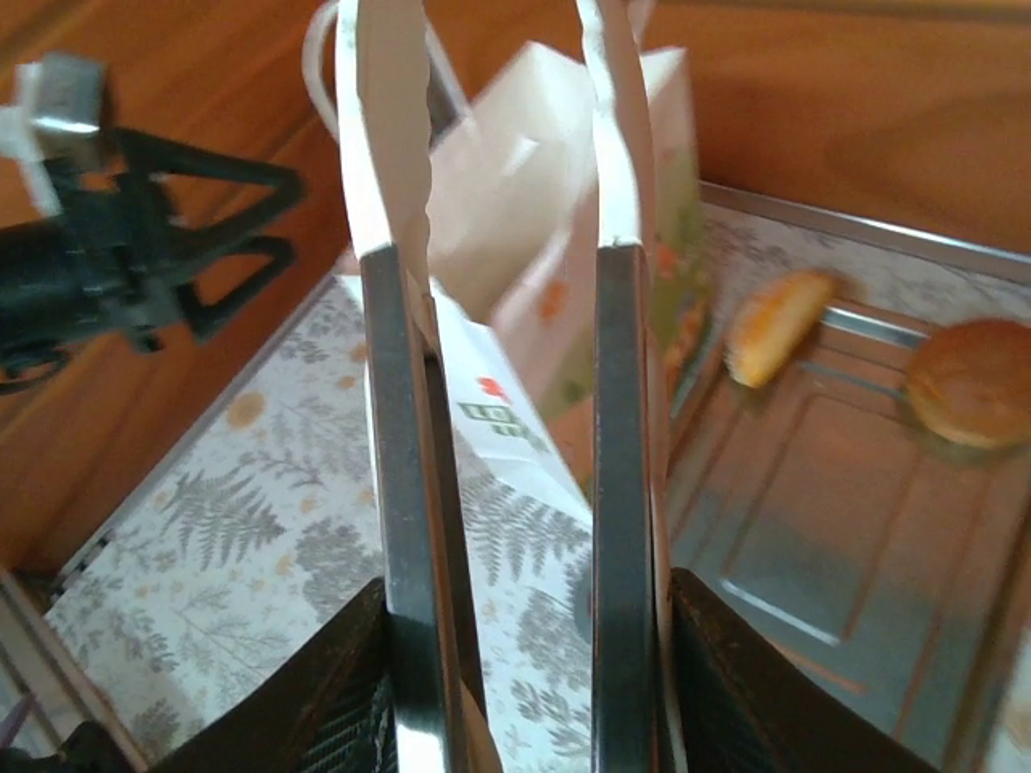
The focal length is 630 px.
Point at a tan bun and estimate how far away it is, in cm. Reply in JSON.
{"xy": [770, 322], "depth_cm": 48.3}
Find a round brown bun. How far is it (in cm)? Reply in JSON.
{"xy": [968, 377], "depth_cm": 42.9}
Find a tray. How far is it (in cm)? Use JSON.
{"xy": [861, 538], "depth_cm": 44.2}
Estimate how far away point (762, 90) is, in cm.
55.9
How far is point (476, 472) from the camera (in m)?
0.56
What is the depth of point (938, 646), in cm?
39.7
